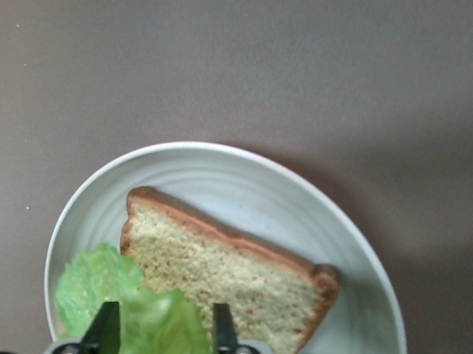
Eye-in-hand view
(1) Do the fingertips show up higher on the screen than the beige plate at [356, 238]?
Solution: No.
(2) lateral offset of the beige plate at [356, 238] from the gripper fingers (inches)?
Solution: 3.2 inches right.
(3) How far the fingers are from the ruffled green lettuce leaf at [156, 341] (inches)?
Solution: 0.5 inches in a straight line.
